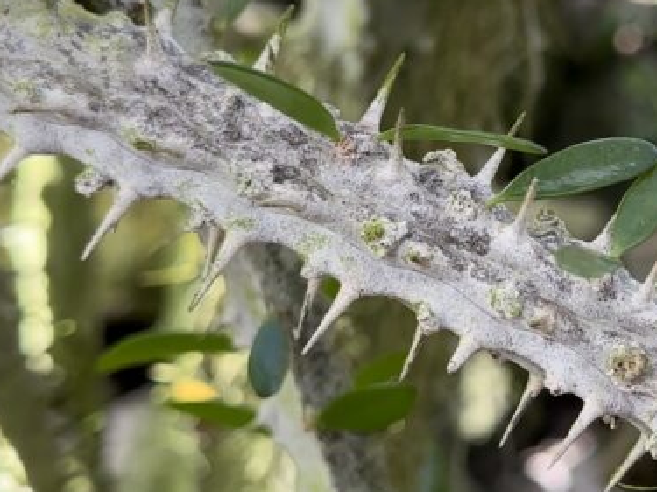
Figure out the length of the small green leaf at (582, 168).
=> 2.2 cm
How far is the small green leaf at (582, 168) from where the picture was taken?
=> 22.5 cm
